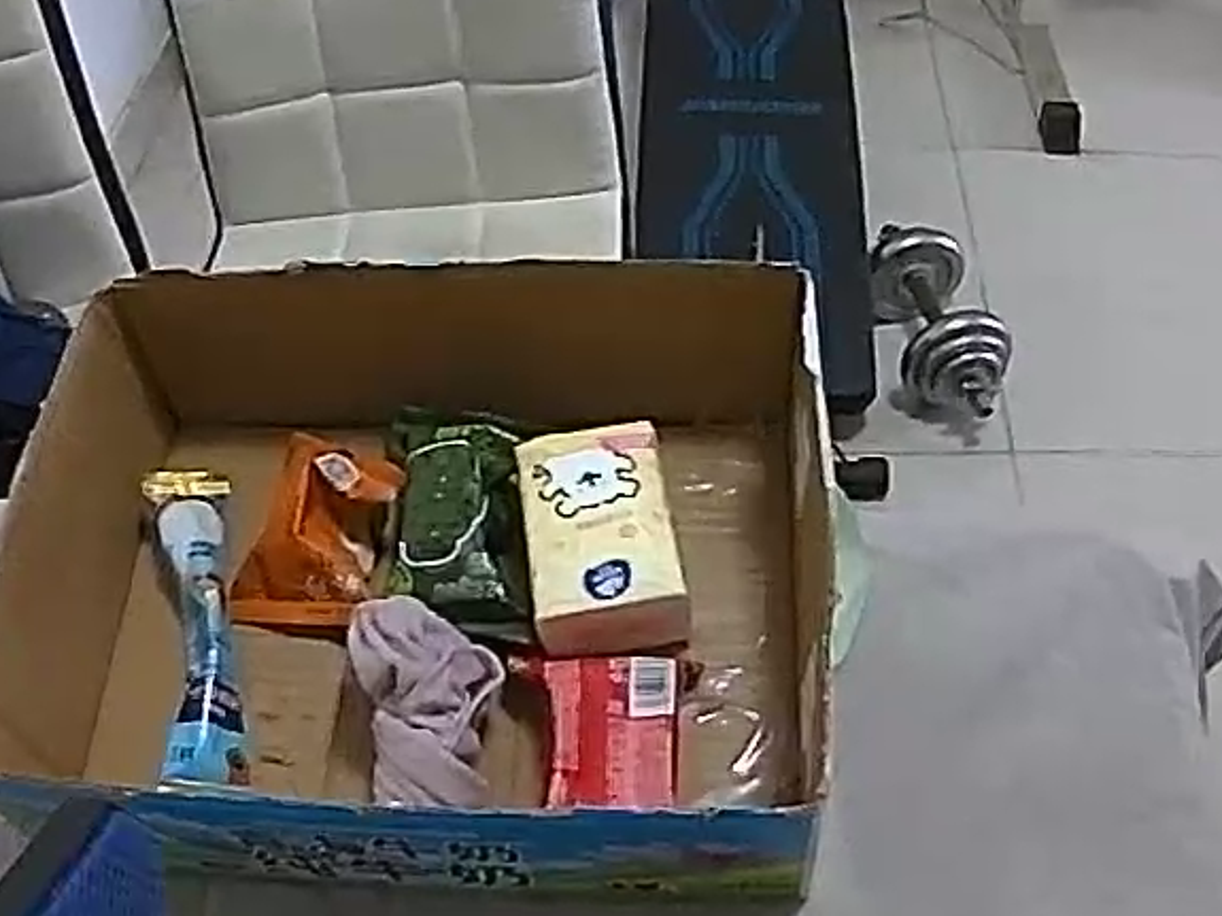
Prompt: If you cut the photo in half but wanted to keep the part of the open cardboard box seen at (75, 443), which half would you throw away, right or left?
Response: Right.

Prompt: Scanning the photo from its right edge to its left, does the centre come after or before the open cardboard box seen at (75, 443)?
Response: Before.

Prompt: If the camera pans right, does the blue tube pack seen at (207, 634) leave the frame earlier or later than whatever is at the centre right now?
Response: Earlier.

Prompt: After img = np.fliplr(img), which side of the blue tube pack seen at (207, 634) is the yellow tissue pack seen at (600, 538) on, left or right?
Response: Left.

